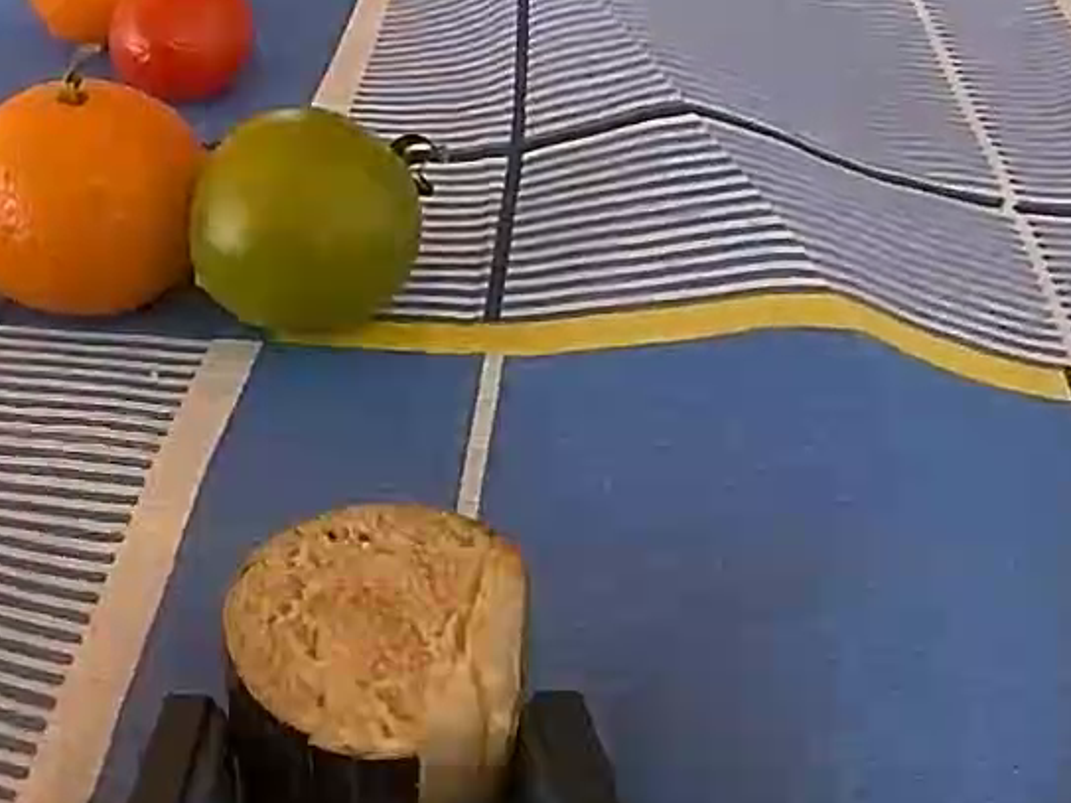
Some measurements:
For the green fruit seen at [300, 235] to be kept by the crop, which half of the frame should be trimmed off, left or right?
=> right
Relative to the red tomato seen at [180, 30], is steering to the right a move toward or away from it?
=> away from
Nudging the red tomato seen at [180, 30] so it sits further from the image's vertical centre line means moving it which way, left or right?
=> left
